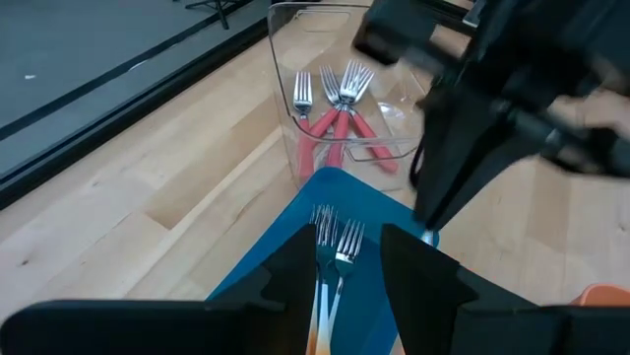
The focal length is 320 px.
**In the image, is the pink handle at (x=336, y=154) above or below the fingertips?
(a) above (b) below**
(a)

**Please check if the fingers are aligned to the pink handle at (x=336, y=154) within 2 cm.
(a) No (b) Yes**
(a)

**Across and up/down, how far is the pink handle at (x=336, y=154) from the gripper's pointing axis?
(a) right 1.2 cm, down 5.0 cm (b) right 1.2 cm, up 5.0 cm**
(a)

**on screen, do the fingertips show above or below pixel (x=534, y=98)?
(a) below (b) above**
(a)

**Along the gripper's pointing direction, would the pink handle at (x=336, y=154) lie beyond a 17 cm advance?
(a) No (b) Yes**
(b)

